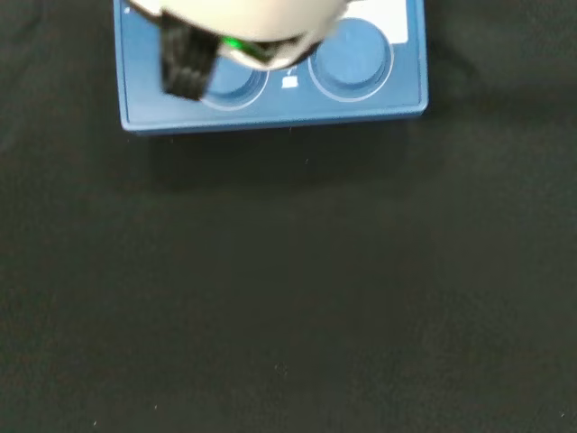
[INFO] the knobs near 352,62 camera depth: 0.291 m.
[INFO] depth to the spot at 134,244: 0.309 m.
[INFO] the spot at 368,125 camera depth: 0.325 m.
